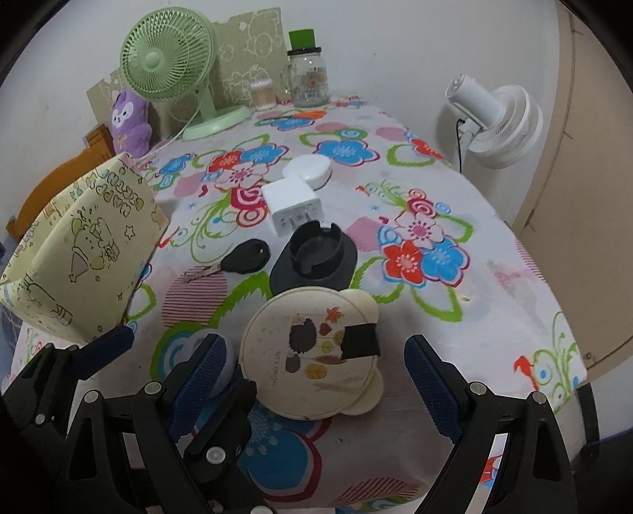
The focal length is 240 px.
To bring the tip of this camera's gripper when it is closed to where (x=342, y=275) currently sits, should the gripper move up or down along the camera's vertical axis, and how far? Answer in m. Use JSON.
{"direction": "up", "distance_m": 0.033}

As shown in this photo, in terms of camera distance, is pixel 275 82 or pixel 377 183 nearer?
pixel 377 183

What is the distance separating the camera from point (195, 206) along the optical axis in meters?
0.239

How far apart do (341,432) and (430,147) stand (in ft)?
1.100

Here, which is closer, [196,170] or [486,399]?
[486,399]

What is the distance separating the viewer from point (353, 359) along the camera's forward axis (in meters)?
0.115

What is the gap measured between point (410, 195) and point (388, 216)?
1.58 inches

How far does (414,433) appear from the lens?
9.5cm

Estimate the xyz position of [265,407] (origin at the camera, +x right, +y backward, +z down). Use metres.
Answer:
(-0.024, -0.107, 0.069)

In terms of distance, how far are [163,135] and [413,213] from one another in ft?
2.301

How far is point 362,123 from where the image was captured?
1.106 ft

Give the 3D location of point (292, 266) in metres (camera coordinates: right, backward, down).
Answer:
(-0.015, -0.163, -0.003)

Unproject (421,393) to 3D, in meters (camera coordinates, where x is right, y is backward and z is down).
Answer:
(0.045, -0.087, 0.052)

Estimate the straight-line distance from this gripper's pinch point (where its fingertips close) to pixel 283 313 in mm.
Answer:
23

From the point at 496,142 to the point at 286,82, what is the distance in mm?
553

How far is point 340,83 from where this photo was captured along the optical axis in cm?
50.3

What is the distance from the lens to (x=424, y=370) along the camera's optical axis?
0.087m

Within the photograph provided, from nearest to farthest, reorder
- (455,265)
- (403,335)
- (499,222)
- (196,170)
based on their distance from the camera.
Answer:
(403,335) → (455,265) → (499,222) → (196,170)

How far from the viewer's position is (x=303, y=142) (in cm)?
30.3

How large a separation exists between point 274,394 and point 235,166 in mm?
276

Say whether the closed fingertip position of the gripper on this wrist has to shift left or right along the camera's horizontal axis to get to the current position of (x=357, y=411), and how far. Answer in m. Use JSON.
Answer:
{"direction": "right", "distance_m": 0.020}

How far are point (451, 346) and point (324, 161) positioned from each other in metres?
0.201

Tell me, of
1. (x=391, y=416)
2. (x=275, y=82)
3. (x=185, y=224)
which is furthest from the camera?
(x=275, y=82)

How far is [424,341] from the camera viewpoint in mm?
99

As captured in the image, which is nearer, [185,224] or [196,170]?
[185,224]

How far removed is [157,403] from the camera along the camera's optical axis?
6.0 cm

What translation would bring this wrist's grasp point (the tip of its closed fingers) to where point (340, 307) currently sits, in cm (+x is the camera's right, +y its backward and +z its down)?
(1.3, -0.2, -1.7)
